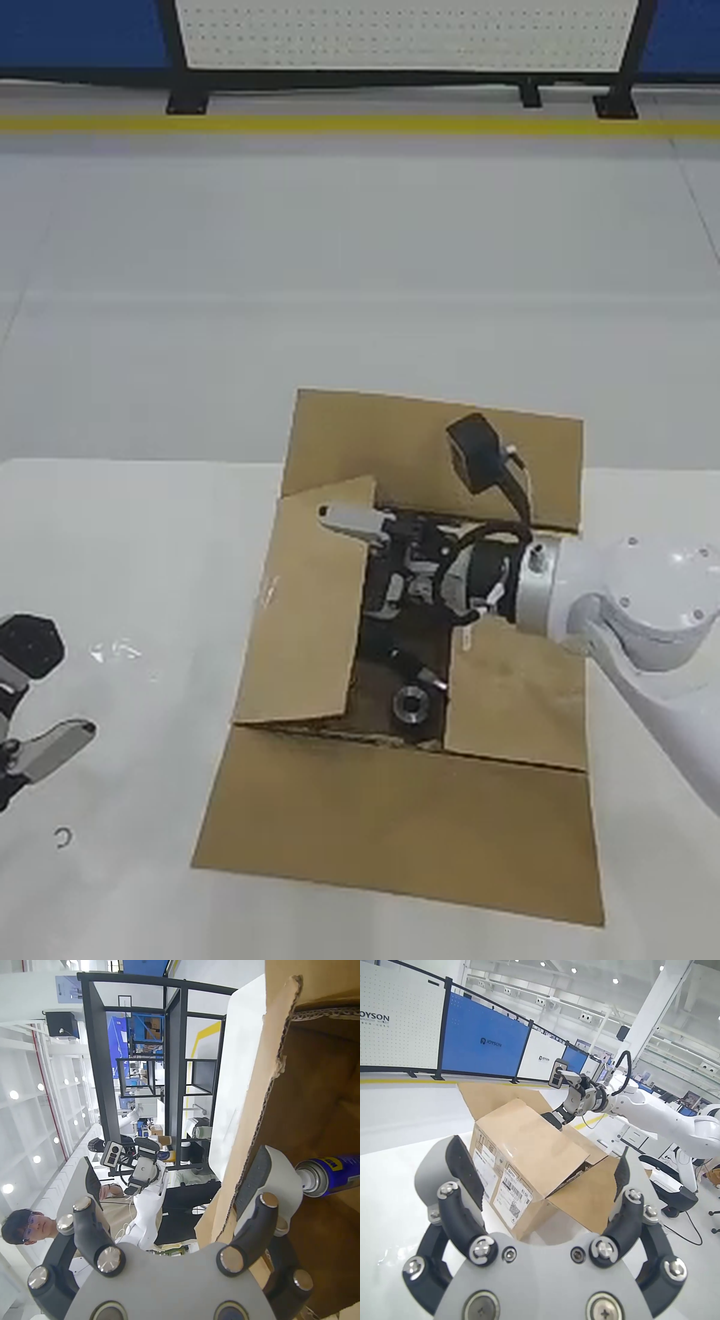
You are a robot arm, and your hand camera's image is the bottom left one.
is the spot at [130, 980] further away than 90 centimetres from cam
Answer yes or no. no
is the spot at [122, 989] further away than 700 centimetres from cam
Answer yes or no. no
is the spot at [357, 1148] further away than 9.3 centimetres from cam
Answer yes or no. yes
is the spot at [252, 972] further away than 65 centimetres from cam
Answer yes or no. yes
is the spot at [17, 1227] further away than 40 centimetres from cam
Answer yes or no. yes
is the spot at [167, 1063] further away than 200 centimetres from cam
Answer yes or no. no
